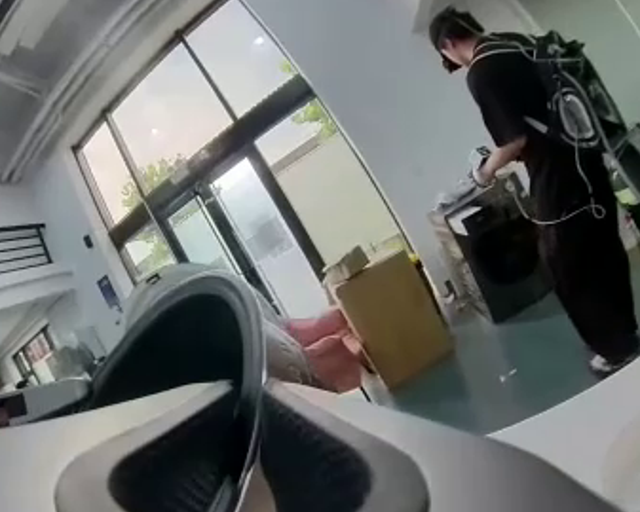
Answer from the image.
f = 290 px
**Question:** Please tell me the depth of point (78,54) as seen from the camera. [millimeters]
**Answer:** Its depth is about 2534 mm.

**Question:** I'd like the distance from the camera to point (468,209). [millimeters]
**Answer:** Close to 1803 mm.

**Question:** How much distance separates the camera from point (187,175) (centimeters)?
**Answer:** 325.1 cm from the camera.

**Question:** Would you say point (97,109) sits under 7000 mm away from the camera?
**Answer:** yes

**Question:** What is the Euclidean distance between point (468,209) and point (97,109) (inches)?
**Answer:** Just about 191.1 in.

